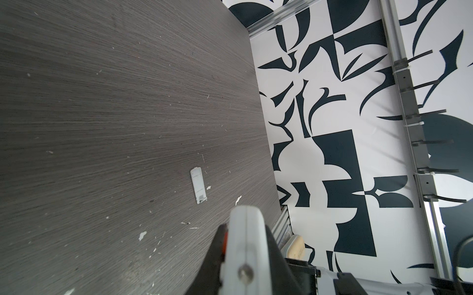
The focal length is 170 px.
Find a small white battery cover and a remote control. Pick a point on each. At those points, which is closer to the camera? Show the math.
Small white battery cover: at (198, 189), depth ≈ 30.9 cm
Remote control: at (245, 237), depth ≈ 7.4 cm
Depths: 7.4 < 30.9
Closer to the camera: remote control
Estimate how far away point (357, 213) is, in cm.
59.5
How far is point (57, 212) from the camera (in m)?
0.157
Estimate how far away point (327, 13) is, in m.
0.595
